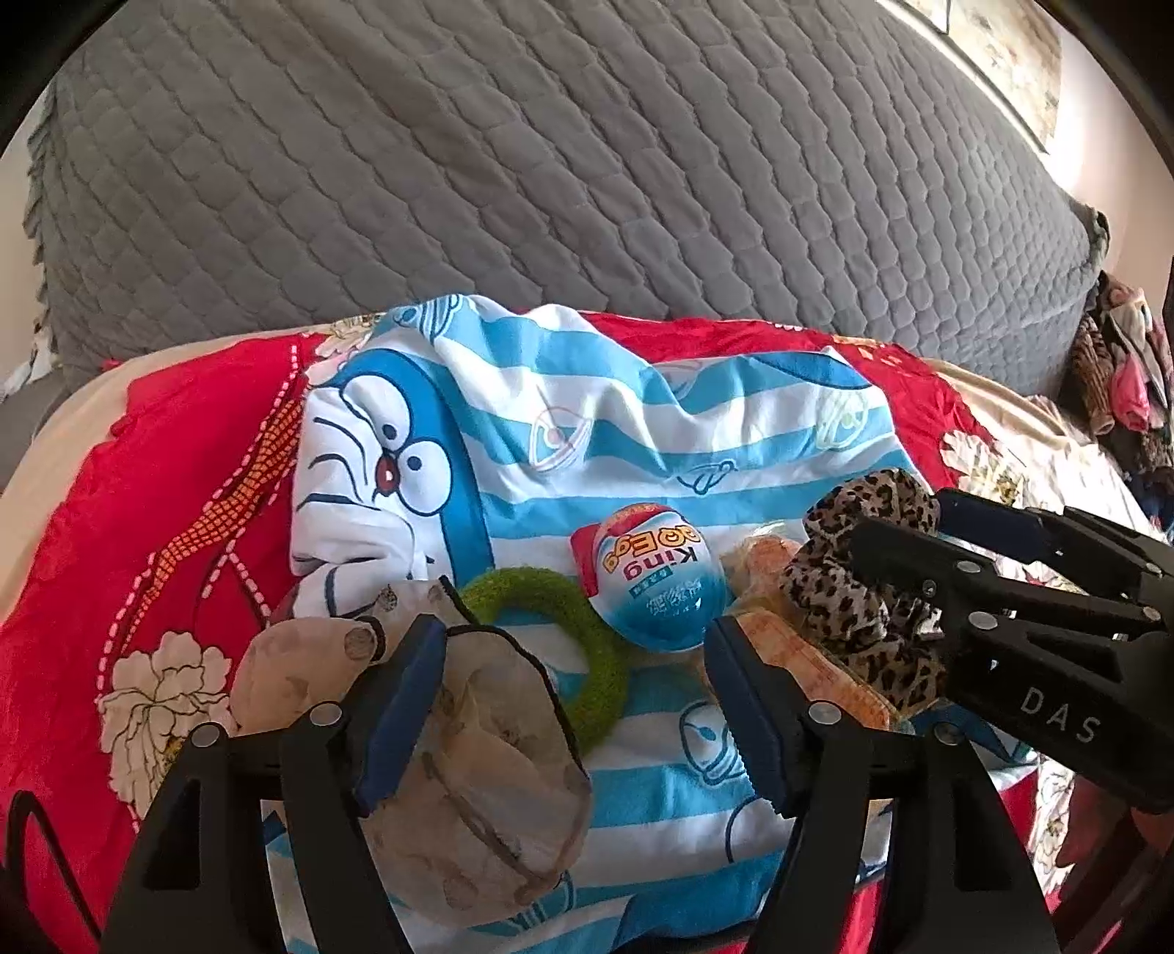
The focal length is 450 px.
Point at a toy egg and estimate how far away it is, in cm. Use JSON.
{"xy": [650, 580], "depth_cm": 15.1}
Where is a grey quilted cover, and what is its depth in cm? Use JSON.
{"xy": [588, 162], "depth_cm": 33.0}
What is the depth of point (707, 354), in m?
0.33
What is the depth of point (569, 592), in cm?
17.5
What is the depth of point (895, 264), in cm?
43.6
